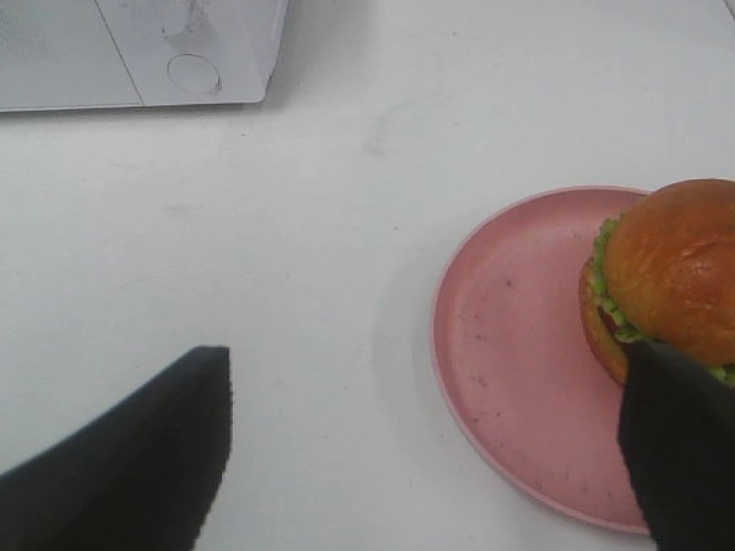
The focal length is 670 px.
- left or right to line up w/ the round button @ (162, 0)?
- left
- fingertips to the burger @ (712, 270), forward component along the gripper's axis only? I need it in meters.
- ~0.162 m
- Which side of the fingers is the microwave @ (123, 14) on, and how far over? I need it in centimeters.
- 19.6 cm left
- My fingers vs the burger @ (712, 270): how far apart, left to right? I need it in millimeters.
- 127 mm right
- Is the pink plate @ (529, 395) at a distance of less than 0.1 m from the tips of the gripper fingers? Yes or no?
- no
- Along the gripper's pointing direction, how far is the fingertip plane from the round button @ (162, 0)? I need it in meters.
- ~0.354 m
